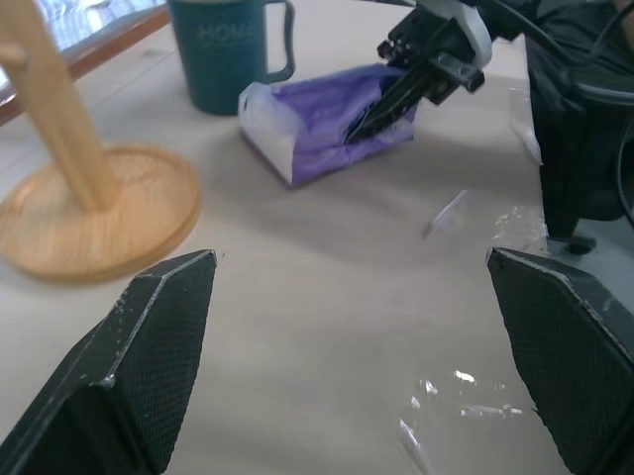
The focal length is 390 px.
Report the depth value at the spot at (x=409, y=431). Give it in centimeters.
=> 16.5 centimeters
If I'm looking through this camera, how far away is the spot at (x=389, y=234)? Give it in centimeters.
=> 24.8 centimeters
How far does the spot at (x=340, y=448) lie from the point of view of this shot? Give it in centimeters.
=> 16.0 centimeters
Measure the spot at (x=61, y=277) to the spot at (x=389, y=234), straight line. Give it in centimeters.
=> 19.4 centimeters
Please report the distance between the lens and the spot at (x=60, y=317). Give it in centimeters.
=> 20.5 centimeters
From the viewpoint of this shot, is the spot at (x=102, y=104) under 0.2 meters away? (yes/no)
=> No
